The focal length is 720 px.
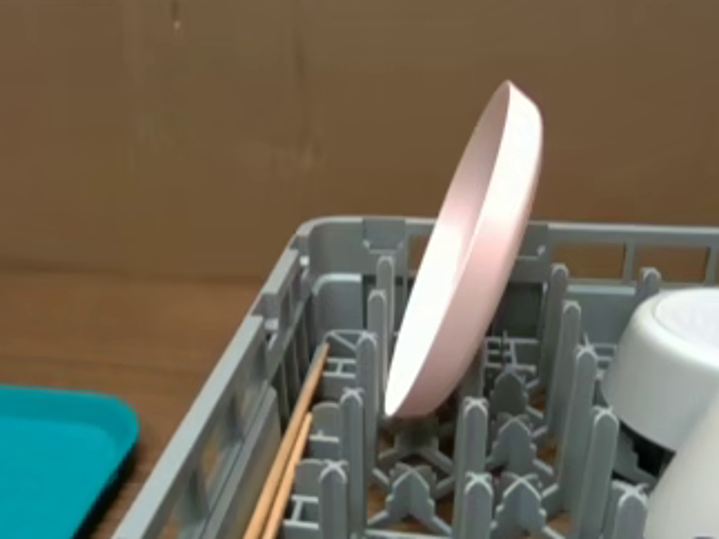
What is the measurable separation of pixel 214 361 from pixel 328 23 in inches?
10.74

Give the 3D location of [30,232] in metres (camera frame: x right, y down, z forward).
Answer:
(-0.319, -0.035, 0.685)

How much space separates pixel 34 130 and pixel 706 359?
0.57 metres

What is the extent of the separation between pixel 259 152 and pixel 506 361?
272 mm

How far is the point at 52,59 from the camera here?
615mm

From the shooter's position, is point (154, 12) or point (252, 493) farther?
point (154, 12)

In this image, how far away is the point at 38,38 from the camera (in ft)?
2.00

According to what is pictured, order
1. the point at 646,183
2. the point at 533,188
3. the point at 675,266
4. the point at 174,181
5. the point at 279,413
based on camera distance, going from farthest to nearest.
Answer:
1. the point at 174,181
2. the point at 646,183
3. the point at 675,266
4. the point at 279,413
5. the point at 533,188

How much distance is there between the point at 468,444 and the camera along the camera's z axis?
0.30 meters

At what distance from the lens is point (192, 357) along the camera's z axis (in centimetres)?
52.8

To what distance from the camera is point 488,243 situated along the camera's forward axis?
302 mm

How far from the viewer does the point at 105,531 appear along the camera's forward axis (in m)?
0.36

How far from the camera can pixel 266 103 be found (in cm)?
59.7

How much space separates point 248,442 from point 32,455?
6.53 inches

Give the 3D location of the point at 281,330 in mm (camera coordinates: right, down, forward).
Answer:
(-44, 35, 406)

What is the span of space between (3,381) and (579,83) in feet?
1.55

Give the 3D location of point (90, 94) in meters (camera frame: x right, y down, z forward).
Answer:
(-0.233, -0.150, 0.621)

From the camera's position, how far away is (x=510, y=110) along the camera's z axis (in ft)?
1.06

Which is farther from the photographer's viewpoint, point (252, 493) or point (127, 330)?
point (127, 330)

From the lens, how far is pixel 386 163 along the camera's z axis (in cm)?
60.1

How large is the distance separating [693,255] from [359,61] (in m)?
0.28

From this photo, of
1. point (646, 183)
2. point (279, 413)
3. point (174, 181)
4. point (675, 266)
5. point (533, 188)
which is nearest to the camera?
point (533, 188)

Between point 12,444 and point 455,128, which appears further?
point 455,128
